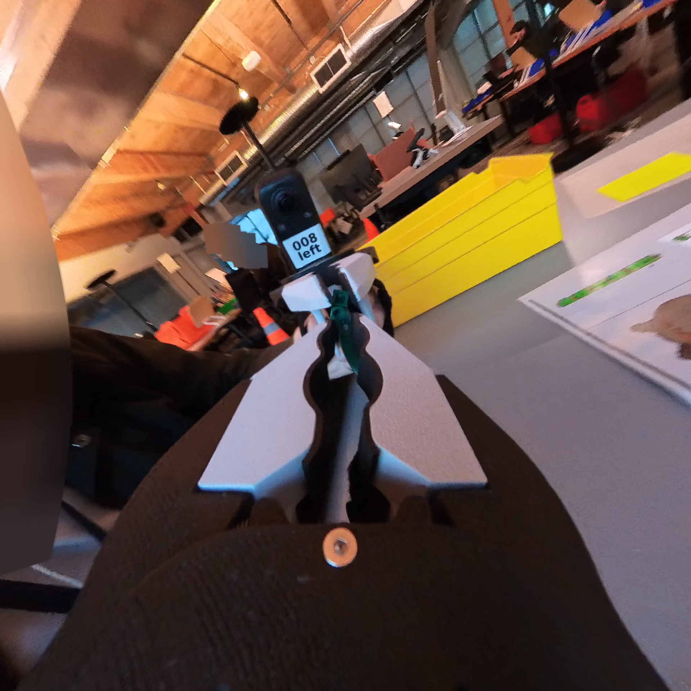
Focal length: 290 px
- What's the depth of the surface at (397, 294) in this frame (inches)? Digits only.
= 16.4
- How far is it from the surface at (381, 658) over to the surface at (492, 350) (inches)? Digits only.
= 11.2
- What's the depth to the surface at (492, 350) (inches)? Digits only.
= 11.2
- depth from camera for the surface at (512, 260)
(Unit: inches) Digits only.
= 14.9
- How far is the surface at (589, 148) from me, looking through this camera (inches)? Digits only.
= 93.9
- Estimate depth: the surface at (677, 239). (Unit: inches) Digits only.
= 9.9
